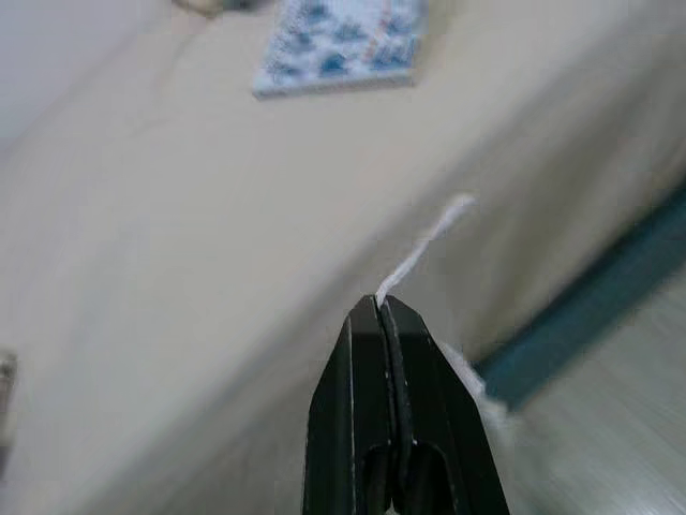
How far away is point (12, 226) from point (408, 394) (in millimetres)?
981

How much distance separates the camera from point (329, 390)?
0.254ft

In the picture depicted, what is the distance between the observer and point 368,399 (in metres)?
0.072

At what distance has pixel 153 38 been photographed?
85.2 cm

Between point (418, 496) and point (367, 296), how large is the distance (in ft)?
0.171

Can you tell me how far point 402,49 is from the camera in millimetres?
376

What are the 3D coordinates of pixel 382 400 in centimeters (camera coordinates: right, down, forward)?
(0.7, 2.5, 7.3)

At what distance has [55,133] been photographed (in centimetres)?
85.9

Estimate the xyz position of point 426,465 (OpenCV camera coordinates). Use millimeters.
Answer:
(13, 34, 67)

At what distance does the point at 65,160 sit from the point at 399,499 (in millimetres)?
947

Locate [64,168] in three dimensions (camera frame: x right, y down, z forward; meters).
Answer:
(-0.528, -0.152, 0.816)

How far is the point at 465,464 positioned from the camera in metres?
0.064

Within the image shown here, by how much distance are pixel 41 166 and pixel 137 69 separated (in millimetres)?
269

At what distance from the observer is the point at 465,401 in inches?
2.90

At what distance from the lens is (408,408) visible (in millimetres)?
71

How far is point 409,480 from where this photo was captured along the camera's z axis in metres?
0.068

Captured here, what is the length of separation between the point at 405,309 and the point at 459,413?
0.031m
